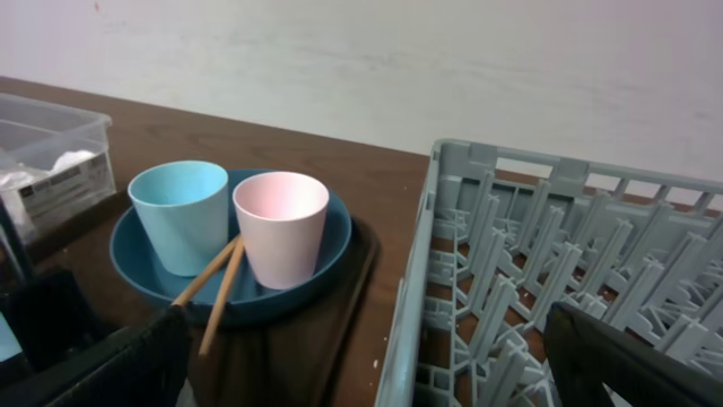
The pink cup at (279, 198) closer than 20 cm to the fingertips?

Nope

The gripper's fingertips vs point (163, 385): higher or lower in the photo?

Higher

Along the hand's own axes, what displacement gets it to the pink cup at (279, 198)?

Left by 7.1 cm, down by 6.0 cm and forward by 22.3 cm

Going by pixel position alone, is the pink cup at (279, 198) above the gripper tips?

Yep

